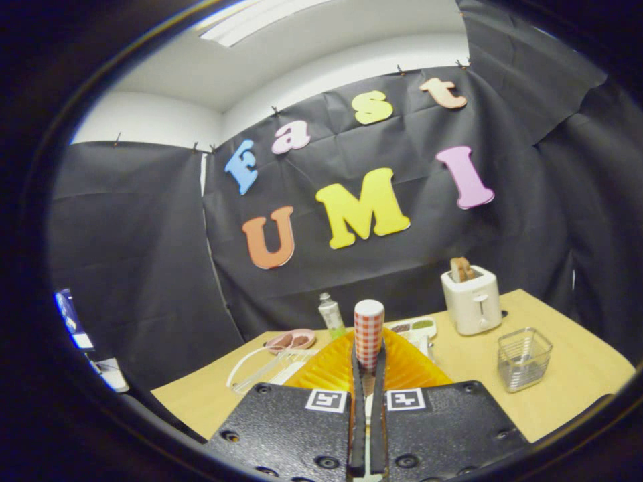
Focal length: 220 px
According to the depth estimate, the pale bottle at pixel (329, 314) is 621 millimeters from the camera.
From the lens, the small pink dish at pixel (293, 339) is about 754 millimeters away.
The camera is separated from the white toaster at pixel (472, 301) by 397 millimeters.
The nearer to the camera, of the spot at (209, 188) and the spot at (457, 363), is the spot at (457, 363).
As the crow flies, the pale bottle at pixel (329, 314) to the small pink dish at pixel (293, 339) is 264 millimeters.
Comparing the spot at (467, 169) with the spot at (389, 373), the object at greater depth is the spot at (467, 169).
